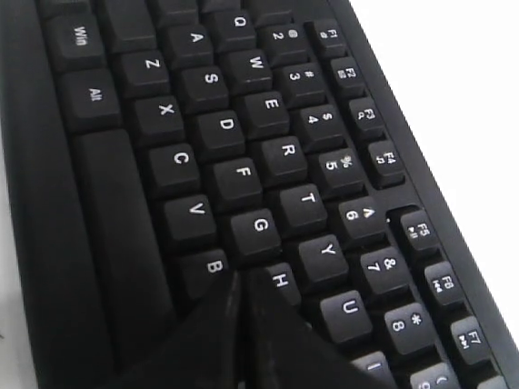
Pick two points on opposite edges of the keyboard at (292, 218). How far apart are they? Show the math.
Physical size: about 14.8 cm
Edge pixels: (13, 218), (452, 218)
Apparent size = 452 - 13 = 439 px
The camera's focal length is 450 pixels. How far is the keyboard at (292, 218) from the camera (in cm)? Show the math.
Depth = focal length * physical size / apparent size = 450 * 14.8 / 439 = 15.2 cm
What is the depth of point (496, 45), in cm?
23.7
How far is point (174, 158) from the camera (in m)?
0.15
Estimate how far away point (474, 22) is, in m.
0.24
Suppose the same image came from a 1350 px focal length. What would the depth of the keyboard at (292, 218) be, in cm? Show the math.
Depth = focal length * physical size / apparent size = 1350 * 14.8 / 439 = 45.5 cm
